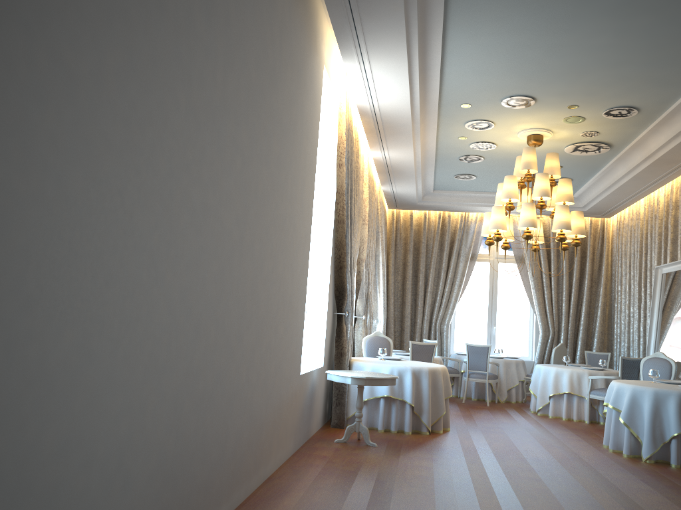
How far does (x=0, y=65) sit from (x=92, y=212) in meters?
0.62

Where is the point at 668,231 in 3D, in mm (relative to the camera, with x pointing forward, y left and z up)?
(9995, -5562, 400)

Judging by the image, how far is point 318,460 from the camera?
562cm

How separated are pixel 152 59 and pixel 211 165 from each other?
0.82 m

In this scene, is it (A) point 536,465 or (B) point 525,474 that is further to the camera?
(A) point 536,465

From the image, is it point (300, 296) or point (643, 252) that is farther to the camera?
point (643, 252)

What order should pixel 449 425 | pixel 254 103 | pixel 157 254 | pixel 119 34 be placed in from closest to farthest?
pixel 119 34 < pixel 157 254 < pixel 254 103 < pixel 449 425

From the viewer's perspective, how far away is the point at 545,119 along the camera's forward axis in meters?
8.18

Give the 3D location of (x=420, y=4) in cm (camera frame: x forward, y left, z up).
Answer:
(533, -72, 226)

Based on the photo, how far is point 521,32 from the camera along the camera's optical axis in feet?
19.3

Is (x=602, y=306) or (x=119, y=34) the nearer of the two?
(x=119, y=34)

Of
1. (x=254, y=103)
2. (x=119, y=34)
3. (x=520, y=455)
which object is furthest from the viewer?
(x=520, y=455)

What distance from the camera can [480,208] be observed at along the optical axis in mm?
13135

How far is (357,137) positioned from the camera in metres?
8.40

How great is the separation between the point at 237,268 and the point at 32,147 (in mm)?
2077

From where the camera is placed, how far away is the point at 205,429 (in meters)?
3.41

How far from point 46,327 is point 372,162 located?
30.4 feet

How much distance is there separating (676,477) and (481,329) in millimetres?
14017

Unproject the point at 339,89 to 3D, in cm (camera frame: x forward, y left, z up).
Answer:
(741, 1, 208)

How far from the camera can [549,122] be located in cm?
829

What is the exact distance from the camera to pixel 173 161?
2.80 m

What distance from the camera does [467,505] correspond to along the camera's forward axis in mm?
4498

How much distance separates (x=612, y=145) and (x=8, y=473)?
926 centimetres
